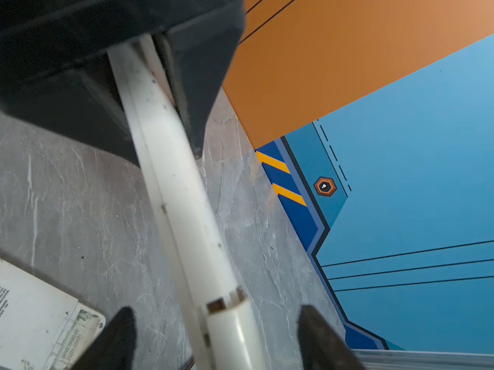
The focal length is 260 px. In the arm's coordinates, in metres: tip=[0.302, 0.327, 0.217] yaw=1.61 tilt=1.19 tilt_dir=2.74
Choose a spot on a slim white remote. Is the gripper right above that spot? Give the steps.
Slim white remote: at (175, 186)
Going straight down, the gripper lands at: (36, 328)
Error right in the image ≈ -0.036 m (measured in the arm's xy plane; from this camera angle, the point appears right of the landing spot)
Error up in the image ≈ 0.029 m
Image right, in the arm's axes = (cos(yaw), sin(yaw)) = (cos(1.61), sin(1.61)) = (-0.039, 0.999)
Image up, in the arm's axes = (-sin(yaw), cos(yaw)) = (-0.999, -0.039)
Move = error right × image right + error up × image up = -0.036 × (-0.039, 0.999) + 0.029 × (-0.999, -0.039) = (-0.028, -0.037) m
New position = tip + move = (0.302, 0.327) + (-0.028, -0.037) = (0.274, 0.290) m
Length of the move = √((-0.028)² + (-0.037)²) = 0.046 m
Lined up (within 0.02 m)? 0.046 ≥ 0.02, so no
